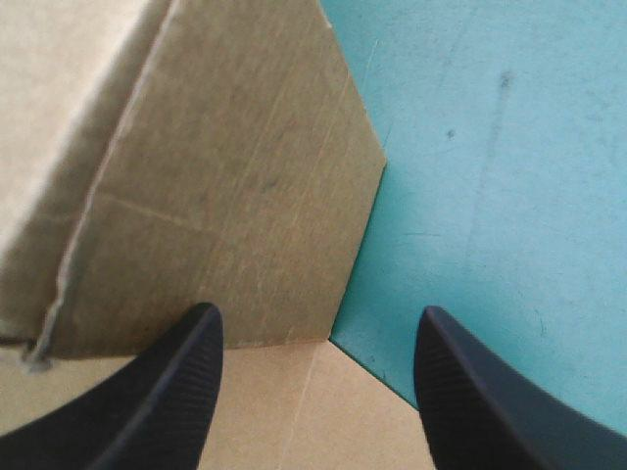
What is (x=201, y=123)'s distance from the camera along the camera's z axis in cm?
10.1

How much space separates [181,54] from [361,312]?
7.33 inches

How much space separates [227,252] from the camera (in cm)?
12.7

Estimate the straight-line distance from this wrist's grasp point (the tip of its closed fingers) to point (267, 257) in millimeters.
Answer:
37

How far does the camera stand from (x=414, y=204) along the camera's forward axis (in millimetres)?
251

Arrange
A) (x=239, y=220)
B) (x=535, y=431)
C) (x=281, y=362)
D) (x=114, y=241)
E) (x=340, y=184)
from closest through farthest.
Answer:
(x=535, y=431) → (x=114, y=241) → (x=239, y=220) → (x=340, y=184) → (x=281, y=362)

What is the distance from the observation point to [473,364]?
0.296 ft

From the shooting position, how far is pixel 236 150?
0.378 ft

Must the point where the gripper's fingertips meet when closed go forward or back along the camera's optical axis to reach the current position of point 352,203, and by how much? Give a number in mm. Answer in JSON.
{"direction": "forward", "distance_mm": 96}

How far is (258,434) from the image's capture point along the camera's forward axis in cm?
25.6

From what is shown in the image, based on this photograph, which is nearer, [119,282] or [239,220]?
[119,282]

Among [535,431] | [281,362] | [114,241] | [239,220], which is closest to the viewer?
[535,431]

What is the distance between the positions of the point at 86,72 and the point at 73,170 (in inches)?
0.66

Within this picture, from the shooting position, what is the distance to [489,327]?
9.12 inches

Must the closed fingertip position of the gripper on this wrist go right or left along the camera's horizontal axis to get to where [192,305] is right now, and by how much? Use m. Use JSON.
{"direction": "left", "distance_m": 0.031}

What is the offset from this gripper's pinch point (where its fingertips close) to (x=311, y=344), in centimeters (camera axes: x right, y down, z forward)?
(-0.2, 3.7, 13.1)

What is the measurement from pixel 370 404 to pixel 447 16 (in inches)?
8.11

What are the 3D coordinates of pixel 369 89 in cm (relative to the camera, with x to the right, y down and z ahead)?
(3.2, -6.8, 26.8)

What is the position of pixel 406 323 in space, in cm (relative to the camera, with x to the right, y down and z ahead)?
(4.7, 5.6, 24.3)

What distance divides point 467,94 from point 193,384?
209mm

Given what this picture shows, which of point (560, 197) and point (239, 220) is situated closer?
point (239, 220)

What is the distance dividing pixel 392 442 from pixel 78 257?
19.9 centimetres

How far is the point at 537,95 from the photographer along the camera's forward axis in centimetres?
24.2

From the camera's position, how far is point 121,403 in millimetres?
75

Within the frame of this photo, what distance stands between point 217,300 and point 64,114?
6.5cm

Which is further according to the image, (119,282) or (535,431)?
(119,282)

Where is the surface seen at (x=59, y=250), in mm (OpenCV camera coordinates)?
(-43, 6, 82)
